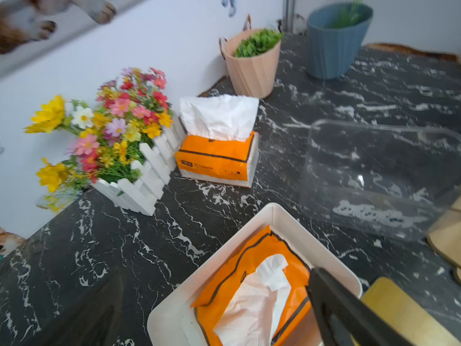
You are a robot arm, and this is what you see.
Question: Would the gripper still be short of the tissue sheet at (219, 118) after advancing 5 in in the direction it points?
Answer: Yes.

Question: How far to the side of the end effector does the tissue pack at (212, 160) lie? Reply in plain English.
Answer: Relative to the jaws, the side-to-side position of the tissue pack at (212, 160) is 0.5 in left.

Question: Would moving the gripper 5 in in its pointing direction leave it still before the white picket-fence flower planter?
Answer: Yes.

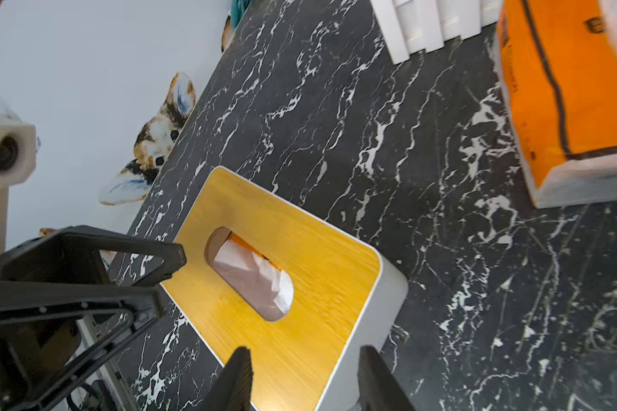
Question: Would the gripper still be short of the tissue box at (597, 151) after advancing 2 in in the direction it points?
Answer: Yes.

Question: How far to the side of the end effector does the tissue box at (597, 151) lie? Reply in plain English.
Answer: Relative to the jaws, the side-to-side position of the tissue box at (597, 151) is 6.6 in right.

